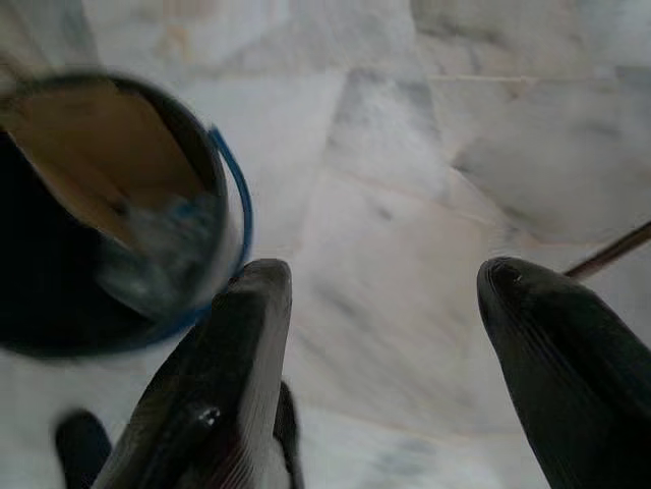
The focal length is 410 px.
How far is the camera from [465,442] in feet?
2.20

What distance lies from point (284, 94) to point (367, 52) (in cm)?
18.1

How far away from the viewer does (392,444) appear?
2.188 feet

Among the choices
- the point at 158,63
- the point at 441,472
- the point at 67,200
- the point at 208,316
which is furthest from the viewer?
the point at 158,63

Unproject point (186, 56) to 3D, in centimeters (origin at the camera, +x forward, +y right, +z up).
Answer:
(79.5, -25.5, 34.9)

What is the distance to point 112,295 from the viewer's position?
2.040 feet

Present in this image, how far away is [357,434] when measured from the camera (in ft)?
2.19

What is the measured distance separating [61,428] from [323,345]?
1.425 ft

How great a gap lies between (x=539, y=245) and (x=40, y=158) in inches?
31.28

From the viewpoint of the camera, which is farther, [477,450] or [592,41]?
[592,41]

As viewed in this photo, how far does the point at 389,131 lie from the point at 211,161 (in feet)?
1.37

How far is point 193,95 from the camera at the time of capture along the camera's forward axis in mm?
780

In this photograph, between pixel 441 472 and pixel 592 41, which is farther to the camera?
pixel 592 41

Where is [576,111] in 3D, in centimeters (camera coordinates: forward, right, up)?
(84.0, 52.8, 25.9)

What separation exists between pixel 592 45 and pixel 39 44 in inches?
43.77

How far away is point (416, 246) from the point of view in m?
0.73

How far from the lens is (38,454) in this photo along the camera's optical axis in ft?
2.17

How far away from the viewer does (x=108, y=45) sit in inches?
31.90

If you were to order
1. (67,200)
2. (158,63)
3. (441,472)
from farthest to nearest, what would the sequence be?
1. (158,63)
2. (441,472)
3. (67,200)

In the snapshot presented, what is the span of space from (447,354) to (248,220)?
42.7 centimetres

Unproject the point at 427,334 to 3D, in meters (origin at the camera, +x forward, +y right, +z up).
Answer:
(0.700, 0.184, -0.164)

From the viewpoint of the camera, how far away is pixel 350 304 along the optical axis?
707mm

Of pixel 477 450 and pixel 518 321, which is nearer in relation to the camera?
pixel 518 321
